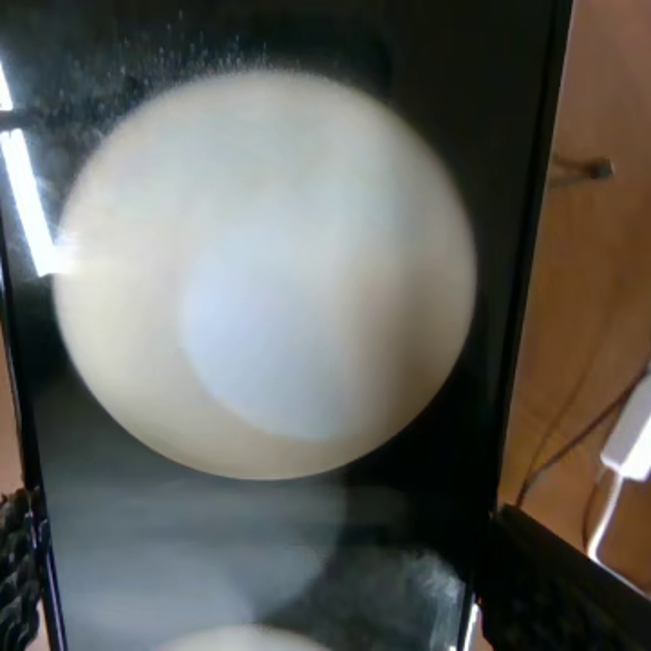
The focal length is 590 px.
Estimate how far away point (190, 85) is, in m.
0.077
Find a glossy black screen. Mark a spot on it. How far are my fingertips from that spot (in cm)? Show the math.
Where the fingertips would meet: at (266, 533), depth ~ 9.5 cm
Glossy black screen: at (272, 272), depth ~ 8.2 cm
Forward = object depth - fingertip depth = 8.2 - 9.5 = -1.3 cm
Right of the fingertips ~ 0.1 cm
Down from the fingertips ~ -4.1 cm
Total distance = sqrt(forward**2 + right**2 + down**2) = sqrt((-1.3)**2 + 0.1**2 + (-4.1)**2) = 4.3 cm
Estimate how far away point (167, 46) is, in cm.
7.6
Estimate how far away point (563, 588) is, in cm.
7.2
